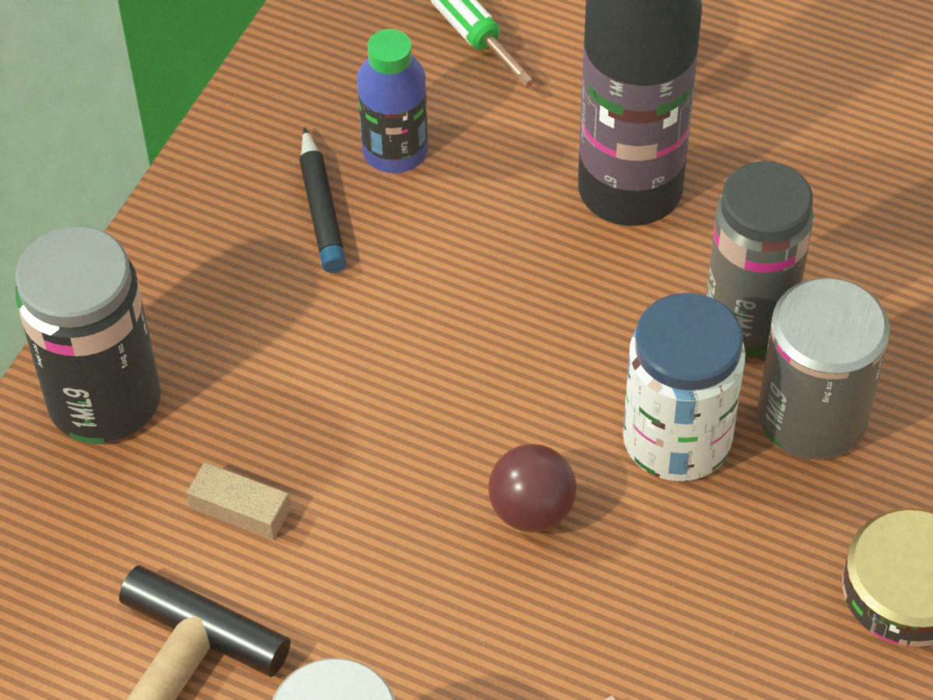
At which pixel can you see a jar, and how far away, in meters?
[760, 245], 1.487 meters

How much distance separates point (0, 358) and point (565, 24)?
868mm

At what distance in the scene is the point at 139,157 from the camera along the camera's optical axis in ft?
8.302

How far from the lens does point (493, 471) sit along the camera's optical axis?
1495 millimetres

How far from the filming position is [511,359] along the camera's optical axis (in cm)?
159.3

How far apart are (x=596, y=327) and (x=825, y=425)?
7.31 inches

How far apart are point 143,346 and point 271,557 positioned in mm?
159

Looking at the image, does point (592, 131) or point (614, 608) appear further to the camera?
point (592, 131)

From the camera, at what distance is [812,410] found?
149.3cm

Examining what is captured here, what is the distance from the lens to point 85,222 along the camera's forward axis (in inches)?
96.94

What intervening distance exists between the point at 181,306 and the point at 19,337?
83.3 centimetres

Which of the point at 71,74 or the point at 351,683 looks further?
the point at 71,74

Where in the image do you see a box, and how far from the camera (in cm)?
(239, 501), 150.7 cm

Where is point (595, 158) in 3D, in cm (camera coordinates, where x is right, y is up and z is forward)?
(8.9, 13.2, 161.5)

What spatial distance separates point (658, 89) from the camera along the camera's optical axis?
1.539 metres

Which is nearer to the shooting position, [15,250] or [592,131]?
[592,131]

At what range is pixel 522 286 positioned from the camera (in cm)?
162.8

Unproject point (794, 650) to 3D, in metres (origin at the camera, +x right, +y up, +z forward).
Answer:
(0.206, -0.188, 1.465)

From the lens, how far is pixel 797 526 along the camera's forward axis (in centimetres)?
151.6
